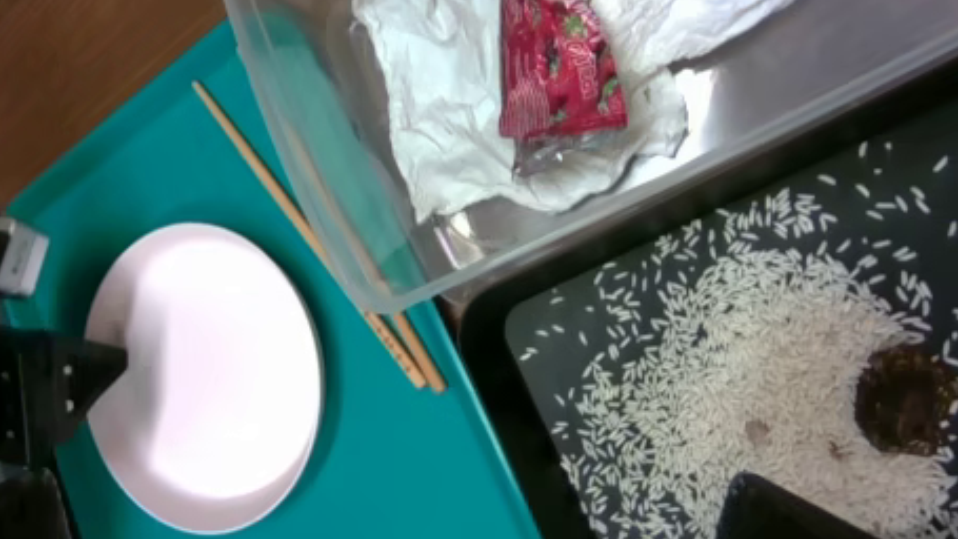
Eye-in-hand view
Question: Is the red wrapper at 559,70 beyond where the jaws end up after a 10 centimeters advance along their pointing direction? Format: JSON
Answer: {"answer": true}

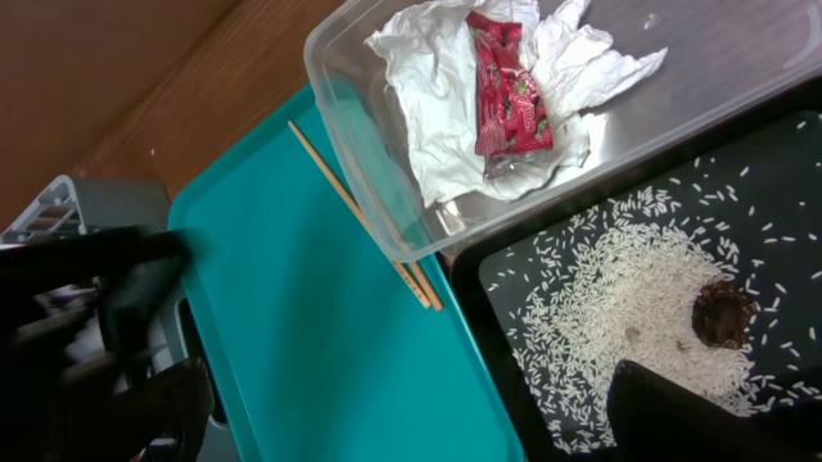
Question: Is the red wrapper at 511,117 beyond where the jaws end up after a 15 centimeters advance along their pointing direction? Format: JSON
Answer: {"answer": true}

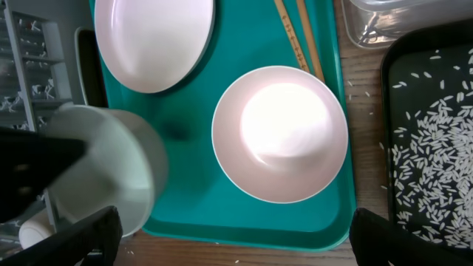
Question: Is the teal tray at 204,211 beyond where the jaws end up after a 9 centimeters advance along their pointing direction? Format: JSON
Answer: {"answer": true}

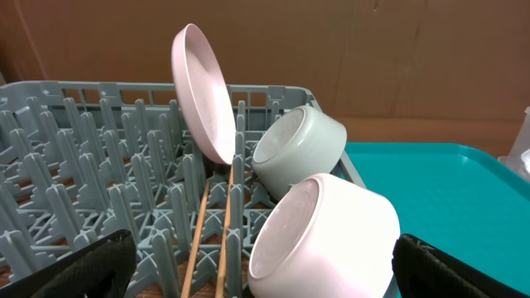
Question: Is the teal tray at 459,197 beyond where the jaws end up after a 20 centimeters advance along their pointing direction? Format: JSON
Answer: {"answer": true}

